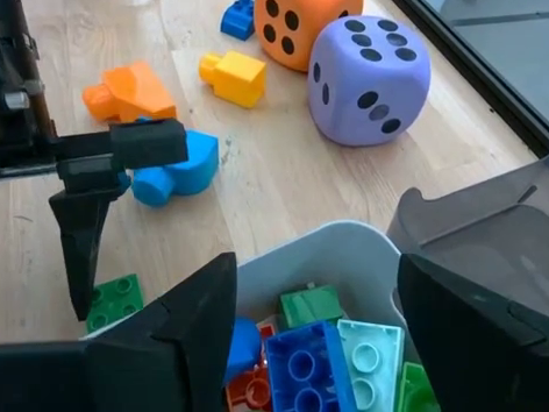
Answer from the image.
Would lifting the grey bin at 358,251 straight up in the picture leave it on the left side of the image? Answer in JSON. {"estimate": "no"}
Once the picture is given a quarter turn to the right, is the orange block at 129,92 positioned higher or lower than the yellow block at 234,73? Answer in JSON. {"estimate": "higher"}
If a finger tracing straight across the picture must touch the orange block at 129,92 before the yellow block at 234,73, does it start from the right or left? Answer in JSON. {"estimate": "left"}
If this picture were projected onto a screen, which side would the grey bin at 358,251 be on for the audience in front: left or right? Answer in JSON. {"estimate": "right"}
